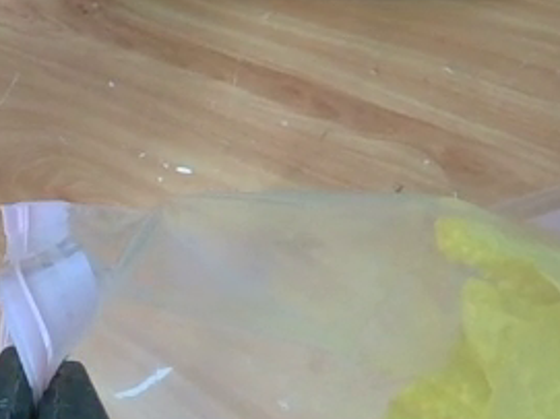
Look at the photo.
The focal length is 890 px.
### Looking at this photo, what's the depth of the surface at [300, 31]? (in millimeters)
436 mm

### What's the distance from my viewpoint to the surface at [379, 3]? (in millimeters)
425 mm

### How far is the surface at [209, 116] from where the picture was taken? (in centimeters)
44.4 cm

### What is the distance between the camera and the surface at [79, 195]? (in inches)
18.3 in

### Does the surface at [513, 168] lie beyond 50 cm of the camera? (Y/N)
N

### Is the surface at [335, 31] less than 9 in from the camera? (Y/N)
N

